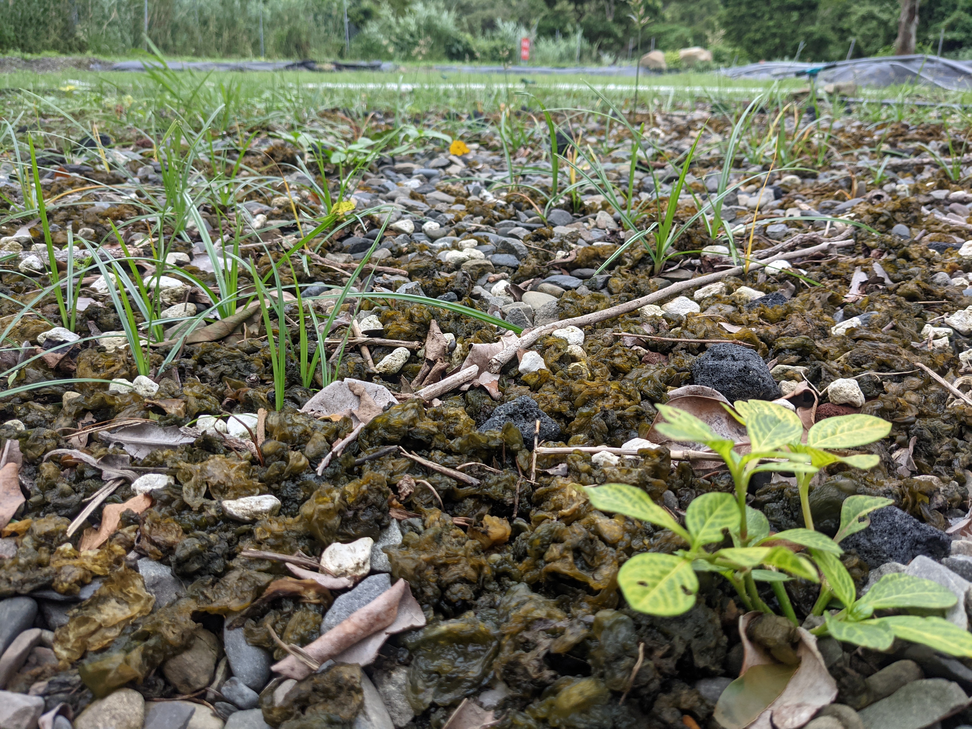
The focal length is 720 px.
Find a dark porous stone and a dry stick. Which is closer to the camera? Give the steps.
Dark porous stone: pixel (896, 538), depth ~ 32.0 cm
Dry stick: pixel (642, 301), depth ~ 53.7 cm
Comparison: 32.0 < 53.7
Closer to the camera: dark porous stone
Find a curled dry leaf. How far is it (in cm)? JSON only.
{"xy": [361, 632], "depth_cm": 30.3}
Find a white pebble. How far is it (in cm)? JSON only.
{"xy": [252, 507], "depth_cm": 35.1}
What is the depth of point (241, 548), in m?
0.335
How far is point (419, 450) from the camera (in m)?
0.395
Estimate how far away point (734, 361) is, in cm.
43.4
